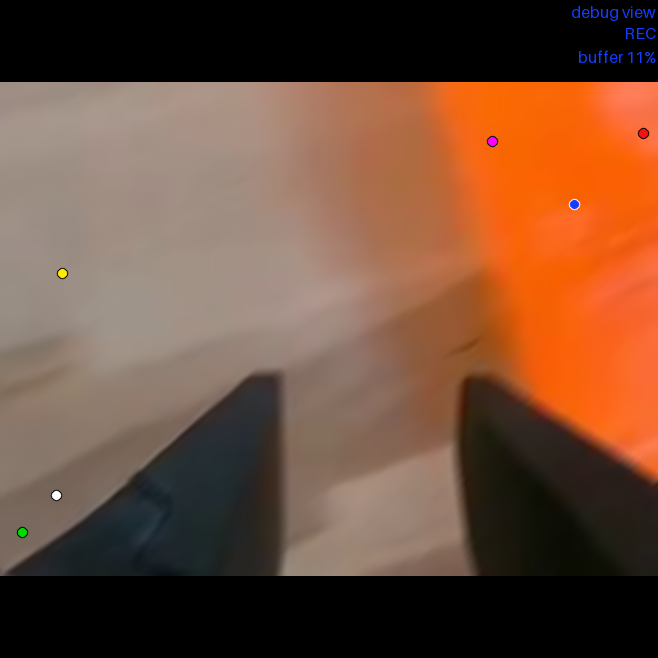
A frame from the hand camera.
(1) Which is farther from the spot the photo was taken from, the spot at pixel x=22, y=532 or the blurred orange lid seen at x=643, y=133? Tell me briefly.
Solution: The blurred orange lid seen at x=643, y=133 sits farther back.
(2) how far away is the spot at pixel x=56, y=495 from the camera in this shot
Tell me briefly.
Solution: I'd say 19.6 centimeters.
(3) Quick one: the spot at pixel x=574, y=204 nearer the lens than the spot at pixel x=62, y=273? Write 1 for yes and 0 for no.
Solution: 0
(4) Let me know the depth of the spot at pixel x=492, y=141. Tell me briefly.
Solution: Somewhere near 22.2 centimeters.
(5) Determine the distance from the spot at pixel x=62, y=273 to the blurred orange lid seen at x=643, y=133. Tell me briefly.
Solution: ~15.7 centimeters
